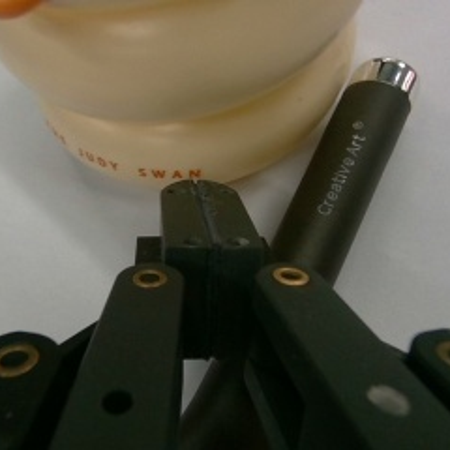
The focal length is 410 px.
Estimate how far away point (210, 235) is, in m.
0.082
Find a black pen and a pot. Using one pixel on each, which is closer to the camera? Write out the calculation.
Black pen: at (345, 169), depth ~ 10.8 cm
Pot: at (173, 85), depth ~ 8.5 cm
Compare the depths: 8.5 < 10.8
Answer: pot
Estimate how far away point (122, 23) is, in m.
0.077
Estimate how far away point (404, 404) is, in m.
0.048
